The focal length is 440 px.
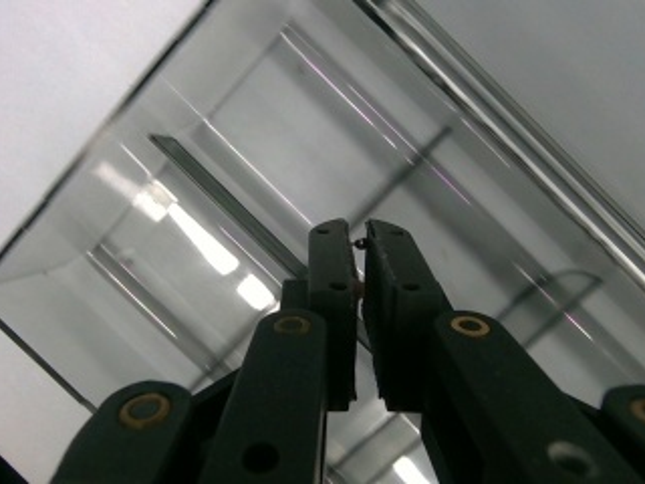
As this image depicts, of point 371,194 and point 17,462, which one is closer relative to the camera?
point 371,194

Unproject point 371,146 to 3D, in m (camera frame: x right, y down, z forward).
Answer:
(0.016, -0.031, 0.144)

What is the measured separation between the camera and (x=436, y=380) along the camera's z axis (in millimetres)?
72

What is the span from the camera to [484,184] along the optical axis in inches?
5.63

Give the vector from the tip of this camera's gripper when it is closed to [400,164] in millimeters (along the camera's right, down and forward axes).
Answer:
(17, -32, 32)

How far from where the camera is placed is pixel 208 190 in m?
0.149

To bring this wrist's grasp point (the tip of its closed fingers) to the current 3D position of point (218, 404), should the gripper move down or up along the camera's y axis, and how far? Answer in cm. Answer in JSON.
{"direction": "down", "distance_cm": 1.8}

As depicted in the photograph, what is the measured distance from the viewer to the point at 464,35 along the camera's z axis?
0.451 feet

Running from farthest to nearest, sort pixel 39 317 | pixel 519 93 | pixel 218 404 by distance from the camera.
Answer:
pixel 39 317 > pixel 519 93 > pixel 218 404

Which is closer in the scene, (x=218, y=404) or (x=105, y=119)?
(x=218, y=404)

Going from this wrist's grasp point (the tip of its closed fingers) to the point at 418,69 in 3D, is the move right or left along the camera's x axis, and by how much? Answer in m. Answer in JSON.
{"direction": "right", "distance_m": 0.022}

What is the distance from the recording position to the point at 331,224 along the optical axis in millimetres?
103

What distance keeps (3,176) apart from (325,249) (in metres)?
0.133

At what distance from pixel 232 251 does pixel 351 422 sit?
7.4 centimetres

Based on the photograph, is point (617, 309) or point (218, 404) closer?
point (218, 404)

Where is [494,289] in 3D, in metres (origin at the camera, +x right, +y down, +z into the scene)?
(0.058, 0.016, 0.147)

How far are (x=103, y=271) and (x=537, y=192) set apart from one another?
151 mm

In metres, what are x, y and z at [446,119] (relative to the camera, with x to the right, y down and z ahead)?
(0.040, -0.039, 0.141)

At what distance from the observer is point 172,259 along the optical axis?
0.154 metres

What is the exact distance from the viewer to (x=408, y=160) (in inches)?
5.66

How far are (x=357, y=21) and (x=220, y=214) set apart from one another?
77 mm

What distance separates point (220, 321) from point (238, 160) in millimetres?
57

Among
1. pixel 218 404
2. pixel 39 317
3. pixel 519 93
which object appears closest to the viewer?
pixel 218 404

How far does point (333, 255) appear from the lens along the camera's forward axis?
0.089 m

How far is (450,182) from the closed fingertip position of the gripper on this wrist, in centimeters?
5.3

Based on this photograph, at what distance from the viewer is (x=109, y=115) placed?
14.9 centimetres

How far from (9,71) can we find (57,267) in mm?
70
